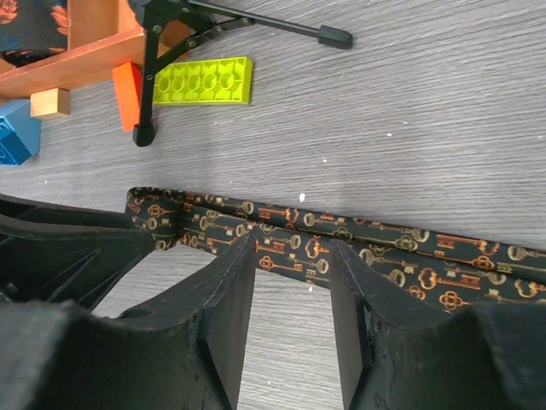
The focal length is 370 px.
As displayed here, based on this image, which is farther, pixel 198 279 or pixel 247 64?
pixel 247 64

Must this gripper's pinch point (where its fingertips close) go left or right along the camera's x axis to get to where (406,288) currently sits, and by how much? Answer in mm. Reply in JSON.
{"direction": "right", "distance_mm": 70}

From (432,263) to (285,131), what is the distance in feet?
0.430

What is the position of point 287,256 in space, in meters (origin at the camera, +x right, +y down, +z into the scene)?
(0.010, 0.034, 0.245)

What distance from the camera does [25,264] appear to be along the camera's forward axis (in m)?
0.189

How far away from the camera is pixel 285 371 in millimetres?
258

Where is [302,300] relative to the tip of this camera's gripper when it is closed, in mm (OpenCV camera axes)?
(14, 48, 103)

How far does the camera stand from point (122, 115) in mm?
329

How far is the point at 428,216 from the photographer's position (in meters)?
0.209

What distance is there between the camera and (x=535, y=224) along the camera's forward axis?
0.595 ft

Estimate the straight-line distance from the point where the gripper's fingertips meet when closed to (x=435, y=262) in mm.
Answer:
99

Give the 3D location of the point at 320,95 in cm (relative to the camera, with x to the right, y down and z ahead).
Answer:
(3.2, -7.4, 24.6)

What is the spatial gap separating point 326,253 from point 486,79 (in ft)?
0.443

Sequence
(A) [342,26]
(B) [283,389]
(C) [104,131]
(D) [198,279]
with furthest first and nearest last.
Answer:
1. (C) [104,131]
2. (B) [283,389]
3. (A) [342,26]
4. (D) [198,279]

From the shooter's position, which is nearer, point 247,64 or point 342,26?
point 342,26

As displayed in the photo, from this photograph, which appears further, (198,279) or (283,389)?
(283,389)

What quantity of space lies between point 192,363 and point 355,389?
0.128 feet

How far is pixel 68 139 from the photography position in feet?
1.301

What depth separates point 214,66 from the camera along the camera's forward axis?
0.285m

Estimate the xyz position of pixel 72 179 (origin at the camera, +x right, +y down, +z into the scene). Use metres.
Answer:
(-0.205, -0.026, 0.391)

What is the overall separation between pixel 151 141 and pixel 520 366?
332mm

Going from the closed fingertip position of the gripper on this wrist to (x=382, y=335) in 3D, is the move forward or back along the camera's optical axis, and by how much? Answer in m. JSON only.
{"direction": "back", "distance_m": 0.093}

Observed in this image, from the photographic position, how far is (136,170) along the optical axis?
1.119 ft

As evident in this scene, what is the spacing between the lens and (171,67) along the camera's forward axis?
0.307 meters

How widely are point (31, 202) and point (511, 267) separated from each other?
269 millimetres

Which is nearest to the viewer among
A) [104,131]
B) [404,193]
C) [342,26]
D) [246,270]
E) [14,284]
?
[246,270]

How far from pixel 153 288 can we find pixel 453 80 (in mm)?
281
